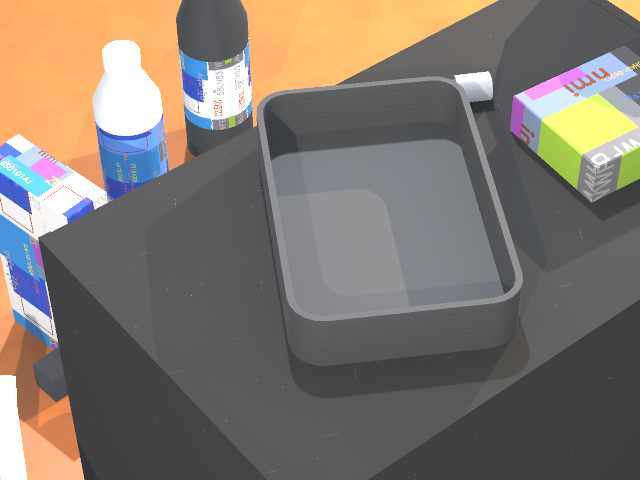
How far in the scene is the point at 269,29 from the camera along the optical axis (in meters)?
1.541

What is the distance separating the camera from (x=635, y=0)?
1569 mm

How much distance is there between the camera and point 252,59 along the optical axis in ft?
4.951

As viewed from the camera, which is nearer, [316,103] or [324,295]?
[324,295]

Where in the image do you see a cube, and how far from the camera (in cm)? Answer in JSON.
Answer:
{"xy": [51, 375], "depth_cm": 120.5}

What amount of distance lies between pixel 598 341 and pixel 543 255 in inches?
2.46

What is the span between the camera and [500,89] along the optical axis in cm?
103.8

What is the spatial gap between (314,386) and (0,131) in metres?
0.667

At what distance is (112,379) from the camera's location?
95.5cm

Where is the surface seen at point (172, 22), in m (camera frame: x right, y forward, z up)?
(-0.144, 1.550, 0.212)

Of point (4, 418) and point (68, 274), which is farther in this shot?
point (4, 418)

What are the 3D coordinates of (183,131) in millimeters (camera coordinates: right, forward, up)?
(-123, 1437, 98)

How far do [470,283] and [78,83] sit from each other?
2.217 feet

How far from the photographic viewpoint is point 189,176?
3.222ft

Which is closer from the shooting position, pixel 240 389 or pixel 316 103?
pixel 240 389

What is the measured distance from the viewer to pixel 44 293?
120.5cm

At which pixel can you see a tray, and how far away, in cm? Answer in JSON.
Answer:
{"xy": [385, 222], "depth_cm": 94.8}

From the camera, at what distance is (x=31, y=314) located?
1.245 meters

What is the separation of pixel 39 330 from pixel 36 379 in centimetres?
4.6
